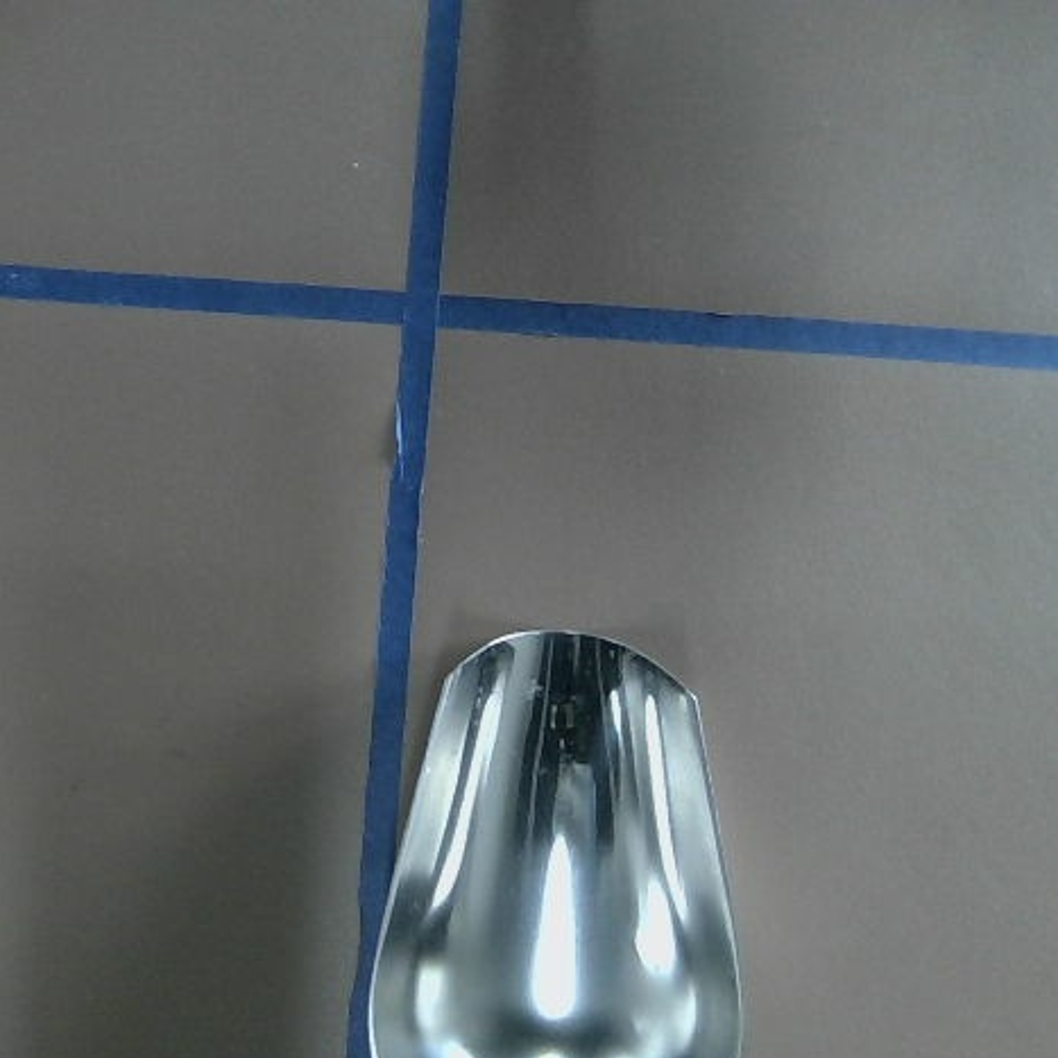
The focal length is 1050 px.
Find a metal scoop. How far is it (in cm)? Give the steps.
Position in the image: (558, 952)
Endpoints: (399, 859), (719, 859)
Apparent span = 719 - 399 = 320 px
Actual span ~ 9.2 cm
Distance from the camera = focal length * actual span / apparent span = 1050 * 9.2 / 320 = 30.2 cm
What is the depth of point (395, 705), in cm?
31.5
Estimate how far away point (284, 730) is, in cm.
31.6
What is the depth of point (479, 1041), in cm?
29.4
